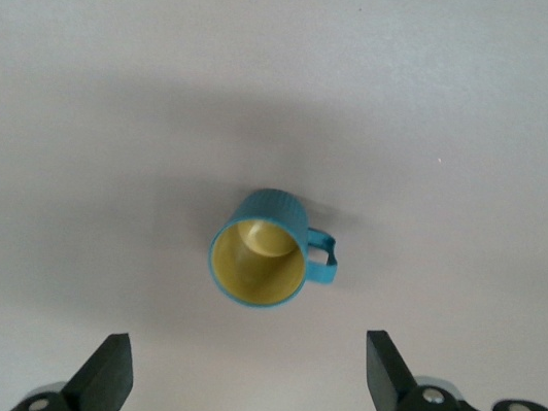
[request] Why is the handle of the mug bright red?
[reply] The mug's handle is actually blue, not red.
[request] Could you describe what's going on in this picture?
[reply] A mug with a blue outside and a yellow inside sits on a plain, pale surface, with soft shadows around it. Two dark gripper fingers reach in from the bottom corners of the view.
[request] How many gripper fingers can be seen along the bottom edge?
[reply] Two gripper fingers.
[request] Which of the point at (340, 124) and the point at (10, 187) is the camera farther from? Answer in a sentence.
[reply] Seen from the camera, of the point at (340, 124) and the point at (10, 187) the further one is the point at (10, 187).
